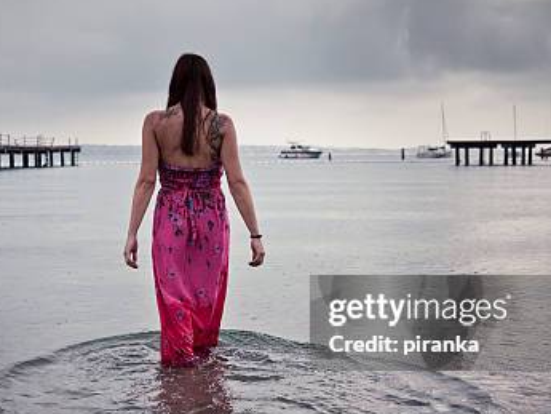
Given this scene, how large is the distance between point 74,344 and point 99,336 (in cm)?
41

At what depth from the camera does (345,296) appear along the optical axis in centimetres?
955

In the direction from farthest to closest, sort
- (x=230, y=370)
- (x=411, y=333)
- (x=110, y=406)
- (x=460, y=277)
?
(x=460, y=277) > (x=411, y=333) > (x=230, y=370) > (x=110, y=406)

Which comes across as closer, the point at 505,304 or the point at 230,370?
the point at 230,370

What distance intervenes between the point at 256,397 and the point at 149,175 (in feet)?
4.97

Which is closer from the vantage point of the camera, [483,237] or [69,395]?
[69,395]

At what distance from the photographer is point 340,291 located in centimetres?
992

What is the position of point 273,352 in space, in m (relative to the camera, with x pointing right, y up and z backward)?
(-0.01, -1.06, -6.33)

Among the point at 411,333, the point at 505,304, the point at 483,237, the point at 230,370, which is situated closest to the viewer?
the point at 230,370

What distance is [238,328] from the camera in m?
7.38

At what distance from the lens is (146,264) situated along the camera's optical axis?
473 inches

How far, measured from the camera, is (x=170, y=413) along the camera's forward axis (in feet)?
15.3

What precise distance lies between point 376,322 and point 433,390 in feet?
8.59

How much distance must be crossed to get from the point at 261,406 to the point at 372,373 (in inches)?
42.4

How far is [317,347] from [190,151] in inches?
79.4

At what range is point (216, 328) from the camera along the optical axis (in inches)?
226

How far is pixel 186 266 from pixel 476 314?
12.3ft

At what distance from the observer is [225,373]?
5580 mm

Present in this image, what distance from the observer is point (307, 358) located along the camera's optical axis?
20.1 ft

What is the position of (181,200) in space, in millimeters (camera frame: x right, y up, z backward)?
(-589, 40, -5404)

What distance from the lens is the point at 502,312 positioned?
26.5 ft

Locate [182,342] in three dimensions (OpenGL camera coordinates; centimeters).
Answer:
(-59, -87, -552)

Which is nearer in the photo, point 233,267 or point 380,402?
point 380,402
